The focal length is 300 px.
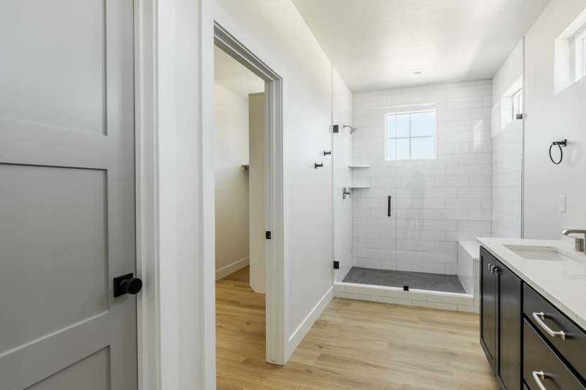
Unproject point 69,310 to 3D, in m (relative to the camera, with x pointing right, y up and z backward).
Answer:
(-0.62, -0.32, -0.91)

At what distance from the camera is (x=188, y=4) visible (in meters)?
1.24

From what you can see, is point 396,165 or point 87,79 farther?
point 396,165

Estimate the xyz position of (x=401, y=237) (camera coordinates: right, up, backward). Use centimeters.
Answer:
(129, -51, -350)

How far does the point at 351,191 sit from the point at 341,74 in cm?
141

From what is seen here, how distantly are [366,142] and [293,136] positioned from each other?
162 centimetres

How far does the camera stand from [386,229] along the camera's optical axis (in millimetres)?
3549

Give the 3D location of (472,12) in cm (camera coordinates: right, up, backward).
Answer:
(140, 142, -224)

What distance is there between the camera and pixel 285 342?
217cm

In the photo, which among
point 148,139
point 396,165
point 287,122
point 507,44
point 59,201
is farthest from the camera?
point 396,165

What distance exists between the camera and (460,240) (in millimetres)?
3337

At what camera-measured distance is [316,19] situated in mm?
2465

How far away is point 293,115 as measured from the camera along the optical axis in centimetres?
232

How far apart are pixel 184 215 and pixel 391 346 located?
6.43 ft

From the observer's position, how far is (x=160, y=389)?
1.11 metres

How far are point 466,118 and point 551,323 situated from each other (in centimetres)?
287

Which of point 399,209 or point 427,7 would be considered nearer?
point 427,7

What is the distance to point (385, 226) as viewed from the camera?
11.7 feet

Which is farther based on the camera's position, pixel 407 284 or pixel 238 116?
pixel 238 116

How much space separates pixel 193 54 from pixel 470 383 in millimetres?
2402

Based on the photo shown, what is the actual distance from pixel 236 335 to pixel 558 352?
2225 mm

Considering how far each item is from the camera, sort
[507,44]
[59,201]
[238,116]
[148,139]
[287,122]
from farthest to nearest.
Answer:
[238,116] > [507,44] > [287,122] > [148,139] > [59,201]

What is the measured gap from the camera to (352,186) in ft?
12.2
